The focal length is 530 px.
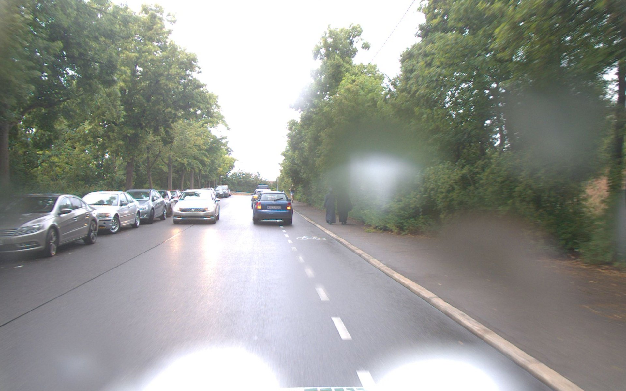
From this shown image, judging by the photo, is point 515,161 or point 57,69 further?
point 57,69

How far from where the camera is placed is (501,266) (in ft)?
35.0

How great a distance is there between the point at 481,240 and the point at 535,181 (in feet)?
9.62

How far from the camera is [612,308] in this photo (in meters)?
6.76

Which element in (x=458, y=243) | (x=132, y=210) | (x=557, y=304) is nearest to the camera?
(x=557, y=304)

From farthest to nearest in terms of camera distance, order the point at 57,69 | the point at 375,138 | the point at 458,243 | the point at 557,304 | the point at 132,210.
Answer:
1. the point at 375,138
2. the point at 132,210
3. the point at 57,69
4. the point at 458,243
5. the point at 557,304

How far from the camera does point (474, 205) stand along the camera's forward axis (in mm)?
15551

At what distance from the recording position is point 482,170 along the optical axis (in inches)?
592

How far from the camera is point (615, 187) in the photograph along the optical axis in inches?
498

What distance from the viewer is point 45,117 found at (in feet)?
58.1

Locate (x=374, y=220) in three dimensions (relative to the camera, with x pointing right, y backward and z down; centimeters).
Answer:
(218, -2052, 104)

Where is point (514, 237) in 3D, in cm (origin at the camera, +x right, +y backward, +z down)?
(501, -1346, 111)

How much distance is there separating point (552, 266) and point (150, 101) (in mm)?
24299

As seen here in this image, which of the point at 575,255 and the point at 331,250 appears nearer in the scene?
the point at 575,255

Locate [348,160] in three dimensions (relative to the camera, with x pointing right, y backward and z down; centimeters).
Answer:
(123, -2122, -121)

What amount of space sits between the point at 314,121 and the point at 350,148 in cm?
971

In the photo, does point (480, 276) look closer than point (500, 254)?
Yes

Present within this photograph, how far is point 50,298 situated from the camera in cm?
723

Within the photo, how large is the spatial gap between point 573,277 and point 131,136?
25.5m

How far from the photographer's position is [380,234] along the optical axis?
58.7 ft

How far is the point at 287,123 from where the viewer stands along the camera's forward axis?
3958 cm

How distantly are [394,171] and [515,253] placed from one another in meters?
8.73

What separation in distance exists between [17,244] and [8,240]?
0.63 feet
